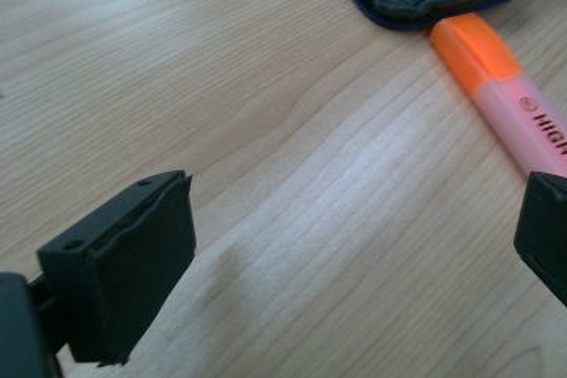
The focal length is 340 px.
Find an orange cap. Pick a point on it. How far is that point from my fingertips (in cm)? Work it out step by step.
Where the fingertips would meet: at (364, 195), depth ≈ 11.2 cm
Orange cap: at (471, 49), depth ≈ 14.8 cm
Ahead = object depth - fingertip depth = 14.8 - 11.2 = 3.6 cm
Right of the fingertips ≈ 5.0 cm
Down from the fingertips ≈ -6.3 cm
Total distance = sqrt(ahead^2 + right^2 + down^2) = sqrt(3.6^2 + 5.0^2 + (-6.3)^2) = 8.8 cm
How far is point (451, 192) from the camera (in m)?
0.133
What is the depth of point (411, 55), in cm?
16.3
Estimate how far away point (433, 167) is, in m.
0.138
